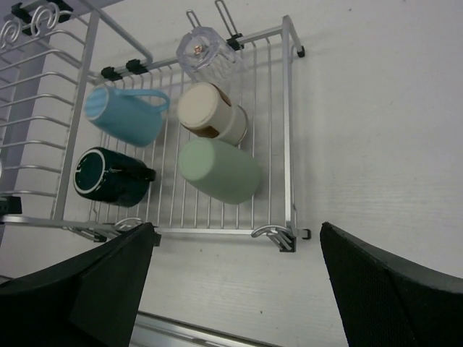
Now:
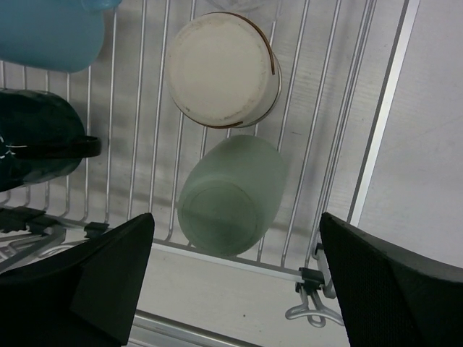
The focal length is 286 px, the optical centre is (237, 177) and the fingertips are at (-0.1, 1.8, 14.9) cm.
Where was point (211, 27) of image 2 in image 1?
[193, 88]
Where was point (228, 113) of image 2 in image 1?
[202, 118]
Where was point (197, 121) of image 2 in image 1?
[189, 127]
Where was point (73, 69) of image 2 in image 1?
[145, 142]
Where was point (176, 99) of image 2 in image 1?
[179, 121]
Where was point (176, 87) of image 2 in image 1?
[181, 115]
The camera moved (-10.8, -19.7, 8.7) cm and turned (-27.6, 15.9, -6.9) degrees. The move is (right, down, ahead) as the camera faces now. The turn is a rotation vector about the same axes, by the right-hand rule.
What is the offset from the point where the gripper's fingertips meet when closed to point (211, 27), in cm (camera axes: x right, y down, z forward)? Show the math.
Same point in image 1: (193, 88)
Lens distortion: small
With the camera's turn undone = (193, 88) rotated by (27.6, -15.9, 6.9) degrees = (97, -146)
Disparity in y = -146 − 27 = -173 px
Pixels from centre = -146 − 177 = -323 px
Depth = (focal length × move down − pixels from centre × move ahead) / disparity = (286 × (-19.7) − (-323) × 8.7) / (-173) = (-5634.2 − (-2810.1)) / (-173) = -2824.1 / (-173) = 16.3 cm
Right of the camera ≈ -1.5 cm
Down from the camera ≈ -8.7 cm
Offset = (right, down, depth) − fingertips = (-1.5, -8.7, 16.3) − (-0.1, 1.8, 14.9) = (-1.4, -10.5, 1.4) cm
Between the fingers? no
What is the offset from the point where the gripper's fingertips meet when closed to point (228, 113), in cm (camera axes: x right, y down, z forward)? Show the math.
Same point in image 1: (202, 118)
Lens distortion: small
With the camera's turn undone = (202, 118) rotated by (27.6, -15.9, 6.9) degrees = (113, -84)
Disparity in y = -84 − 113 = -197 px
Pixels from centre = -84 − 177 = -261 px
Depth = (focal length × move down − pixels from centre × move ahead) / disparity = (286 × (-19.7) − (-261) × 8.7) / (-197) = (-5634.2 − (-2270.7)) / (-197) = -3363.5 / (-197) = 17.1 cm
Right of the camera = (x − centre x) × depth / focal length = (228 − 237) × 17.1 / 286 = -0.5 cm
Down from the camera = (y − centre y) × depth / focal length = (113 − 177) × 17.1 / 286 = -3.8 cm
Offset = (right, down, depth) − fingertips = (-0.5, -3.8, 17.1) − (-0.1, 1.8, 14.9) = (-0.4, -5.6, 2.2) cm
Between the fingers? no
